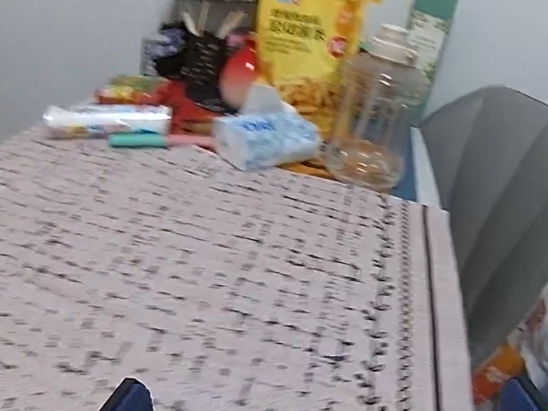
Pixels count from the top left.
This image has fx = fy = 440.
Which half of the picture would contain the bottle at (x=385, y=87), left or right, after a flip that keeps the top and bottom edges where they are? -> Left
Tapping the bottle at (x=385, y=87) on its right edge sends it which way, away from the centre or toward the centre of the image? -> Toward the centre
